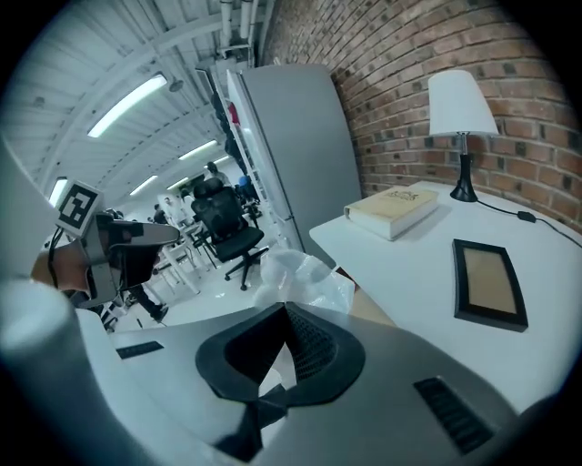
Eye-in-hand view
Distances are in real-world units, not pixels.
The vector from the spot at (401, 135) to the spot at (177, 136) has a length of 442cm.
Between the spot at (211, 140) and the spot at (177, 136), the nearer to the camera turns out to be the spot at (177, 136).
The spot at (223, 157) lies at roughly 369cm from the camera.
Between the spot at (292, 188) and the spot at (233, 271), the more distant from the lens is the spot at (233, 271).
